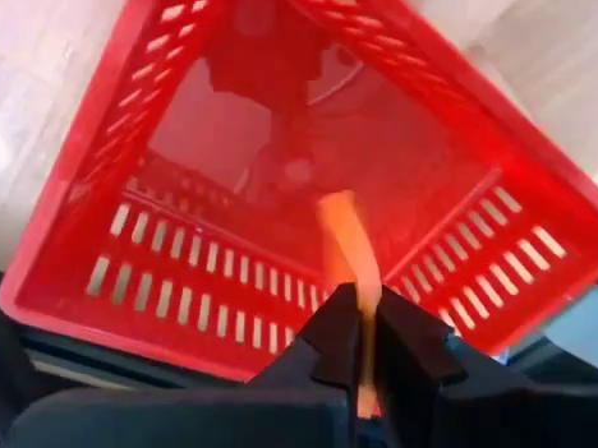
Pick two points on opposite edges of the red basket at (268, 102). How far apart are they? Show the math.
Real size: about 13.4 cm
Opposite edges: (44, 189), (597, 189)
Apparent size = 597 - 44 = 553 px
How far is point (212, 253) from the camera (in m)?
0.16
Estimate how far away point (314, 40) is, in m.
0.13
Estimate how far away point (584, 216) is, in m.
0.13
